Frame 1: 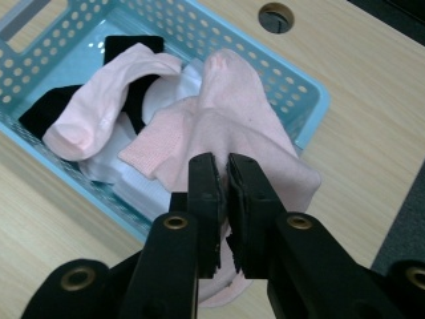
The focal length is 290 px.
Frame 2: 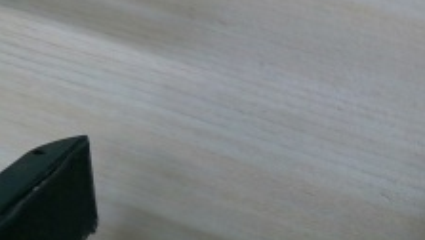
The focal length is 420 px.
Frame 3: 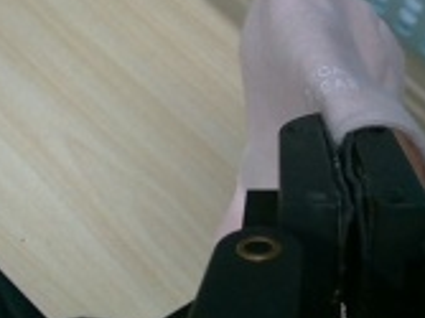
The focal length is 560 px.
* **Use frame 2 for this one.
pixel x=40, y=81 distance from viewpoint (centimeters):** 12.0
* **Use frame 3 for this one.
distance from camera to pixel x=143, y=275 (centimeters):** 26.0
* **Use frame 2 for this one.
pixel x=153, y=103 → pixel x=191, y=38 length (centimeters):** 2.2
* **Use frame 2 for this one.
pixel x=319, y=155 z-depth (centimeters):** 10.4
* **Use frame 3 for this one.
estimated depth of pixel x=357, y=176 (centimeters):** 8.7
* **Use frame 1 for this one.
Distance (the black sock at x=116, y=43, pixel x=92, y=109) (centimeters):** 10.0
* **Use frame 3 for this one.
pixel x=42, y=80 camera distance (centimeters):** 27.9
